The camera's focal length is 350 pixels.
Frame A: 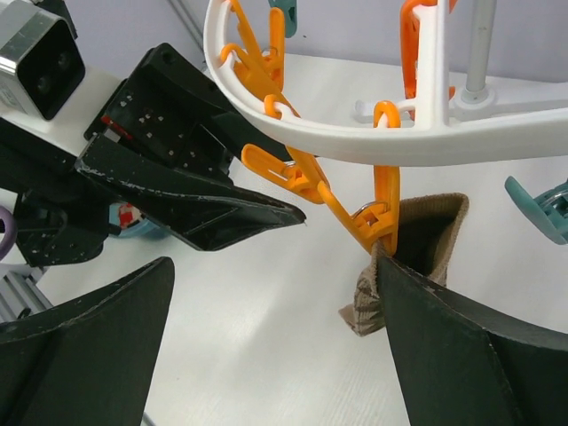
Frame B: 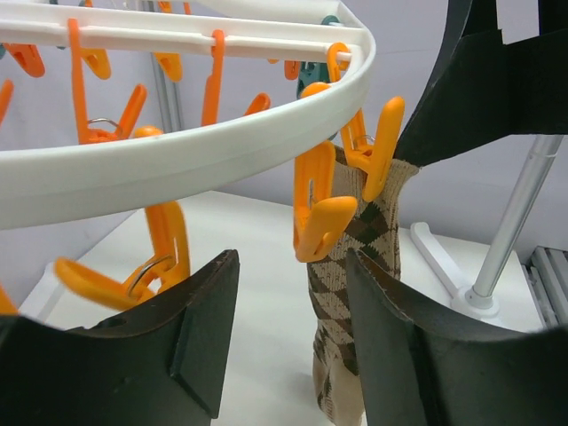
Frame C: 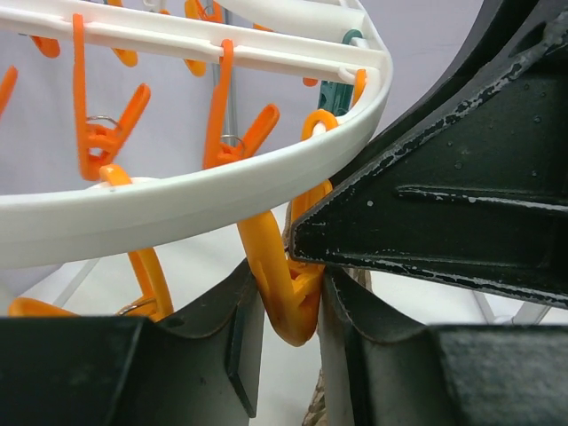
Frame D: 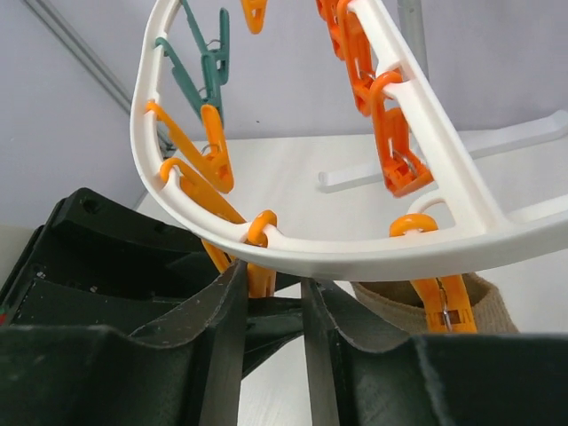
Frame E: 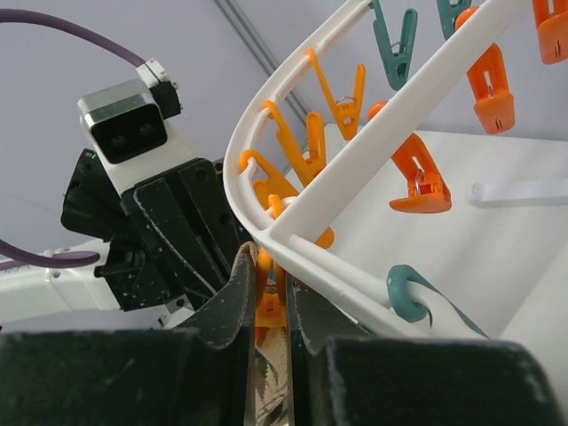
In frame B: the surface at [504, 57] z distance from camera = 7 inches
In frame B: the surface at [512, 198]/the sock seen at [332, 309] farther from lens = the surface at [512, 198]
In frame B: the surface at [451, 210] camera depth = 25 inches
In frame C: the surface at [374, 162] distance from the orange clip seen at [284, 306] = 2 inches
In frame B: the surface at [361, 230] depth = 8 inches
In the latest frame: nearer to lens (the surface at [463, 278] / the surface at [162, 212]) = the surface at [162, 212]
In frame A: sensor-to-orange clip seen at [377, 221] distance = 6 inches
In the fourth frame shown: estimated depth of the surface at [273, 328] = 6 inches
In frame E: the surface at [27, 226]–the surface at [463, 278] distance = 31 inches
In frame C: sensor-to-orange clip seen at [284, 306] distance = 4 inches
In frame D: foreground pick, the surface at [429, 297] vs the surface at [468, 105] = the surface at [429, 297]
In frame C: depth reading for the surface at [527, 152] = 3 inches
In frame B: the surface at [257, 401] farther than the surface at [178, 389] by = 12 inches
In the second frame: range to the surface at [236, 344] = 17 inches
